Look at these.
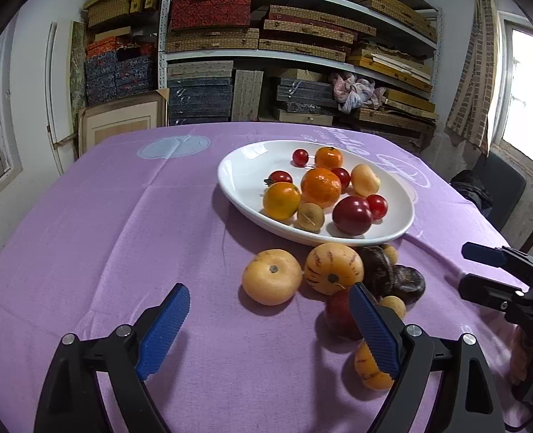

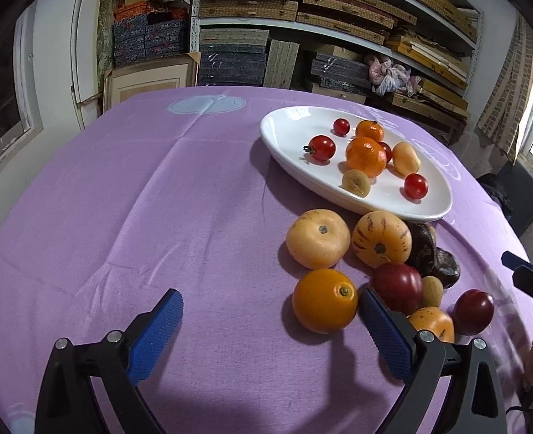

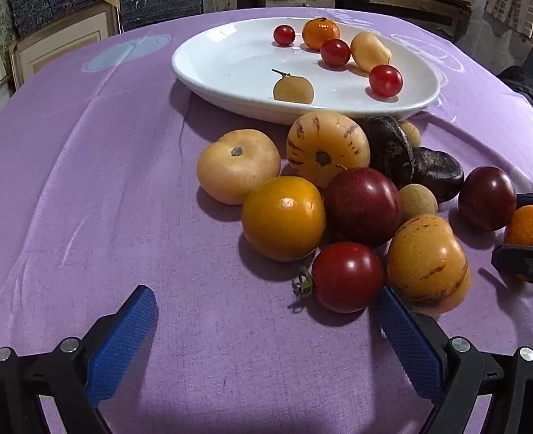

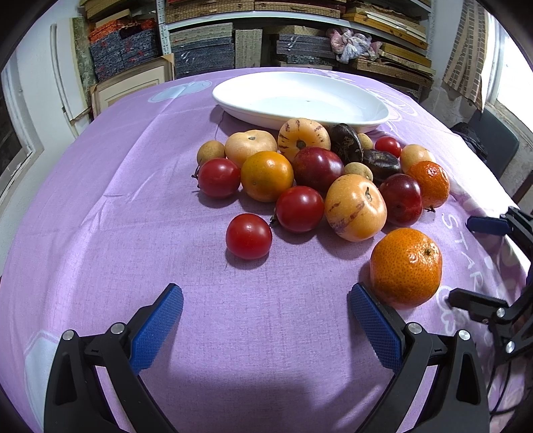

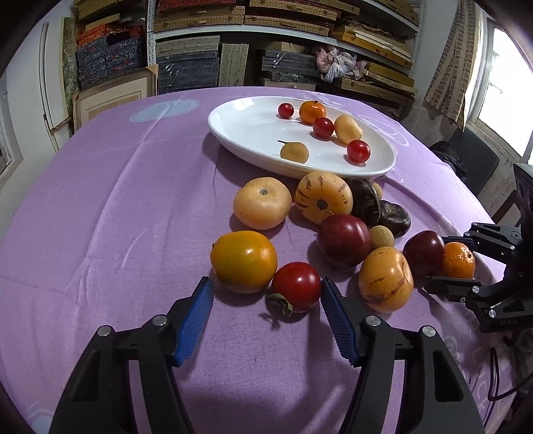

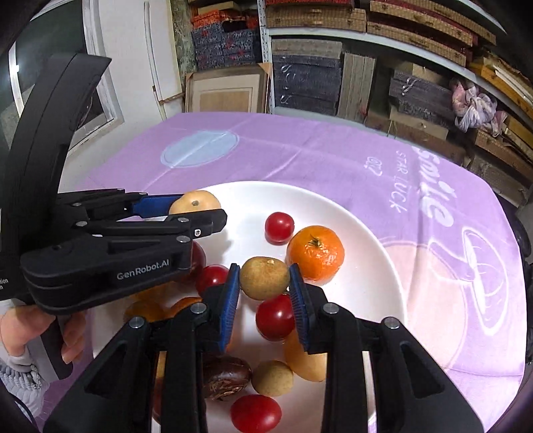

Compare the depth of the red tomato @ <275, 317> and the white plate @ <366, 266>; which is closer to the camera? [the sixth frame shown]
the red tomato
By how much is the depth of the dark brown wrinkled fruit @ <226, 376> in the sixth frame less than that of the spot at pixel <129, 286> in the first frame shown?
73 mm
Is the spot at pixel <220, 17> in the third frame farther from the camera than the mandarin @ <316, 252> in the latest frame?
yes
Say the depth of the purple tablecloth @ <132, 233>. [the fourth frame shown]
141 mm
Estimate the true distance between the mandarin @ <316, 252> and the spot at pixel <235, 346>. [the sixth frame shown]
95 mm
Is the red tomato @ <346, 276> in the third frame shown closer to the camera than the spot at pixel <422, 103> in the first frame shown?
yes
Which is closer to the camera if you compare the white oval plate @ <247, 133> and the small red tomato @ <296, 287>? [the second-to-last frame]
the small red tomato
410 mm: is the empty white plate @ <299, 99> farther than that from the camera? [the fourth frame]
no
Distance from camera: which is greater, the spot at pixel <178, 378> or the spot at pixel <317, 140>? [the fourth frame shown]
the spot at pixel <317, 140>
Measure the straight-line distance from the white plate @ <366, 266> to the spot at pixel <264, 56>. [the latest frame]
1261 mm
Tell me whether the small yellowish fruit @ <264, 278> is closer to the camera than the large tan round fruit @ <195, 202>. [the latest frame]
yes
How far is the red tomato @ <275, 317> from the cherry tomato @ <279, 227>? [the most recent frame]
83 mm
